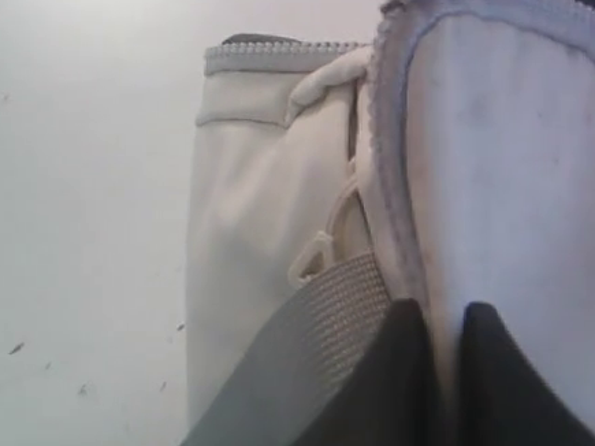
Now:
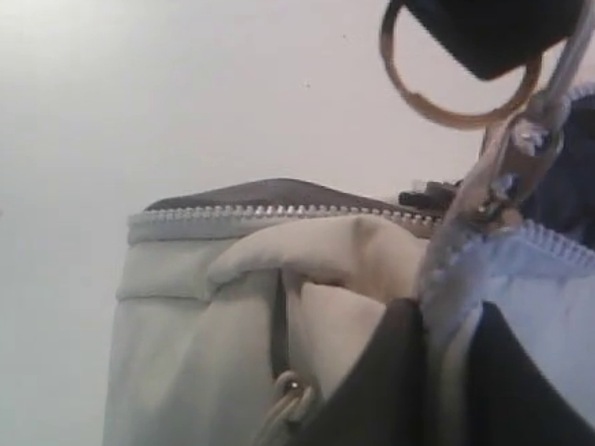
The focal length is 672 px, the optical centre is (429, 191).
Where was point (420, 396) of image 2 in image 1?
on the gripper
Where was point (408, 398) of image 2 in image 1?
on the gripper
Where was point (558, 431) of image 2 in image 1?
on the gripper
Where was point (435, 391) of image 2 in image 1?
on the gripper
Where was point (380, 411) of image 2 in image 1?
on the gripper
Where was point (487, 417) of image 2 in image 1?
on the gripper
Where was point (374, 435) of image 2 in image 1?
on the gripper
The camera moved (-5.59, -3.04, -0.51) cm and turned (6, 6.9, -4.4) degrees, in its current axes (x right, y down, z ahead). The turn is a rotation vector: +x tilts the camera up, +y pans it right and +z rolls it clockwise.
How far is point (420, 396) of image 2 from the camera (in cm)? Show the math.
In image 1: it moves with the camera, so can't triangulate
Estimated depth ≈ 9.7 cm
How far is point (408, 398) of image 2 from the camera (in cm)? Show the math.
In image 1: it moves with the camera, so can't triangulate
Estimated depth ≈ 8.7 cm
